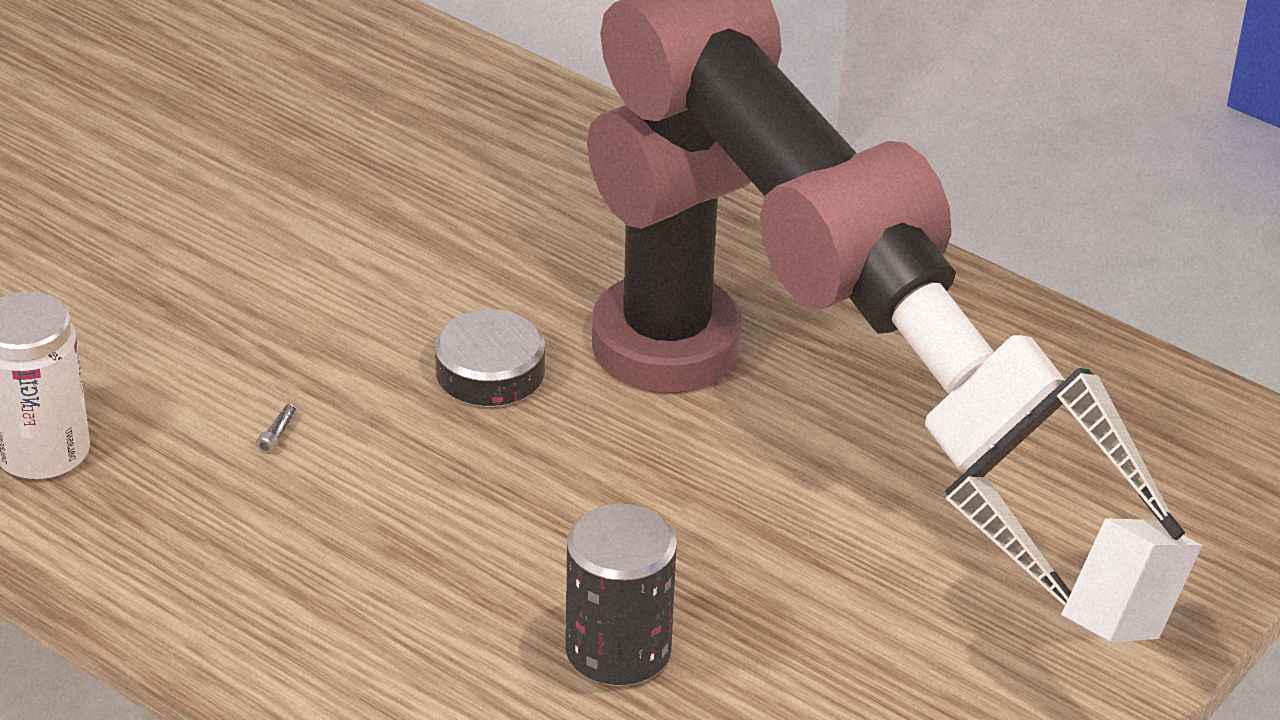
Range to the spot at [106, 143]? (Unit: metres) No need to be exact. Digits only.
2.4
Tell me the distance from the viewpoint to the can near [620, 594]. (Unit: metres) No need to be exact. Digits only.
1.9
Less than 5 meters from the camera: is that where the bolt near [275, 430] is?
yes
Tell me: the spot at [905, 364] or the box near [1131, 580], which is nearer the camera?
box near [1131, 580]
Distance from camera to the spot at [33, 489]: does it exceed 1 meter?
yes
The spot at [353, 168] is further than the spot at [45, 372] by how much? (Unit: metres) No need to be exact. Digits only.
0.4
Estimate, in the real 3D scene, the distance from the spot at [415, 282] to the can near [620, 594]. (Unit: metres) No need to be exact. Digits only.
0.5
